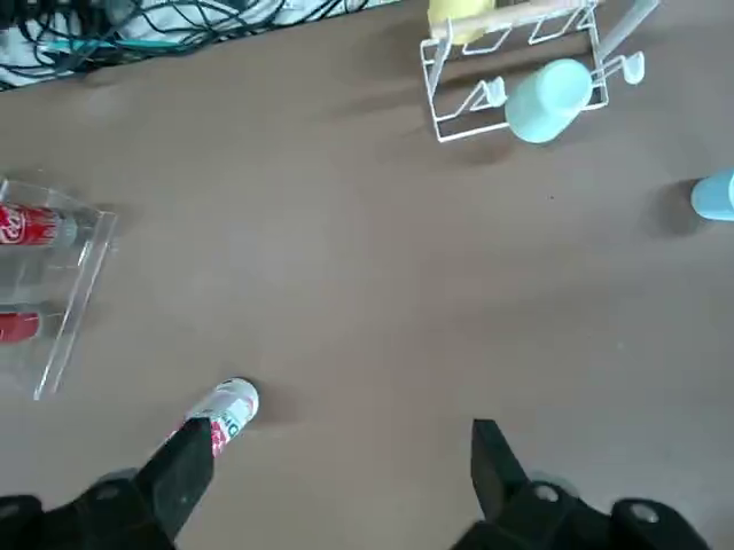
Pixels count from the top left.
| Tool tip up/down in camera frame to the light-blue cylindrical cup @ x=546, y=102 | Up. |
| the light-blue cylindrical cup @ x=546, y=102 sideways distance from gripper | 0.181 m right. |
